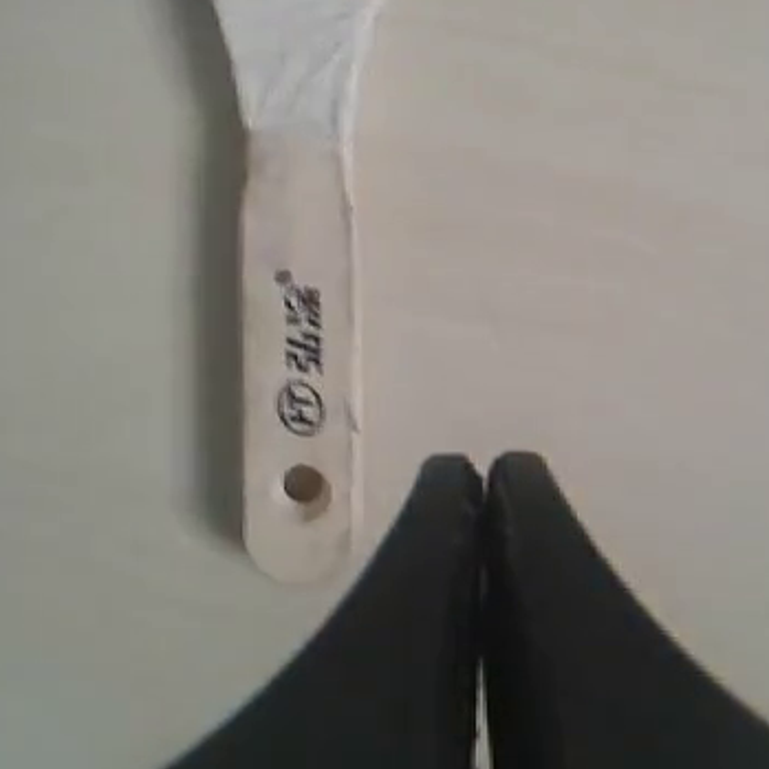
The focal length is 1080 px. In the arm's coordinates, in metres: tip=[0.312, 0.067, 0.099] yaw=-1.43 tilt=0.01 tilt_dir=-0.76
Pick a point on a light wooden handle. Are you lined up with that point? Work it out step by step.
Light wooden handle: pixel (298, 221)
Where the gripper would land: (473, 201)
Error right in the image ≈ -0.035 m
Error up in the image ≈ -0.001 m
Image right, in the arm's axes = (cos(yaw), sin(yaw)) = (cos(-1.43), sin(-1.43)) = (0.140, -0.990)
Image up, in the arm's axes = (-sin(yaw), cos(yaw)) = (0.990, 0.140)
Move = error right × image right + error up × image up = -0.035 × (0.140, -0.990) + (-0.001) × (0.990, 0.140) = (-0.006, 0.035) m
Goal = tip + move = (0.312, 0.067) + (-0.006, 0.035) = (0.306, 0.102) m
Distance to move = √((-0.006)² + 0.035²) = 0.036 m
Lined up (within 0.02 m)? 0.036 ≥ 0.02, so no
